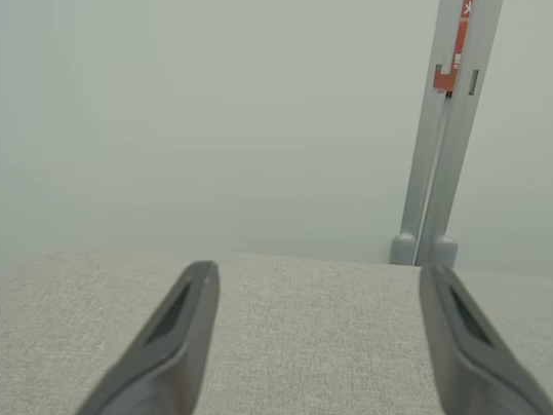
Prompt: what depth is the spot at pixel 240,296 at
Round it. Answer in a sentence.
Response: In this image, the depth of the spot at pixel 240,296 is roughly 43 cm.

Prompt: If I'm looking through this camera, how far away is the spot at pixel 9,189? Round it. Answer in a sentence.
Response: The spot at pixel 9,189 is at a depth of 81 cm.

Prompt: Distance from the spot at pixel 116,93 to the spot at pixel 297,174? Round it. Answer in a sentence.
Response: The segment joining the spot at pixel 297,174 and the spot at pixel 116,93 has a length of 28 cm.

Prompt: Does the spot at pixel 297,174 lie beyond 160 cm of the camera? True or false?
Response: False.

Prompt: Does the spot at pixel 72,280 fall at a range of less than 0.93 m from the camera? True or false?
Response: True.

